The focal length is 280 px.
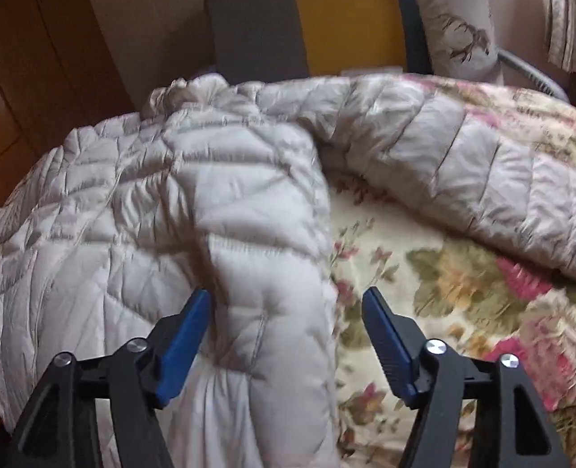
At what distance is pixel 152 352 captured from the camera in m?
0.068

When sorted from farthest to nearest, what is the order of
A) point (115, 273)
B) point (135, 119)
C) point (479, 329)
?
1. point (135, 119)
2. point (115, 273)
3. point (479, 329)

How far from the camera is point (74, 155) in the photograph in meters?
0.339

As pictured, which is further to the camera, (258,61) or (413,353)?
(258,61)

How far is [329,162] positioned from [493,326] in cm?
21.5

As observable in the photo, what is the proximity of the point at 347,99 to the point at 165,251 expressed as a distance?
8.55 inches

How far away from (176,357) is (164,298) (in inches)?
3.73

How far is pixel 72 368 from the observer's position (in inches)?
2.09

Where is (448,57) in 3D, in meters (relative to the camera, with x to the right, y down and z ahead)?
(0.542, -0.586, 0.667)

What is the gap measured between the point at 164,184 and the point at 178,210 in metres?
0.038

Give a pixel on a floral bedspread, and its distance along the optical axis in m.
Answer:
[476,295], 0.160 m

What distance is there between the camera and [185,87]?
1.241 feet

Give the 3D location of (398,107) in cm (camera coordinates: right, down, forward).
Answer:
(10.2, -11.5, 21.9)

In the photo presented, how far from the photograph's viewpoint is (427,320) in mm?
157

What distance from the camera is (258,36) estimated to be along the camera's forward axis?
87.0cm

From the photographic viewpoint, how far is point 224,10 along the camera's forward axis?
2.694 feet

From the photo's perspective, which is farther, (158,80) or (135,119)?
(158,80)

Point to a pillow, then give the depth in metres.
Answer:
[454,22], 0.576 metres

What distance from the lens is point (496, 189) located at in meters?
0.158
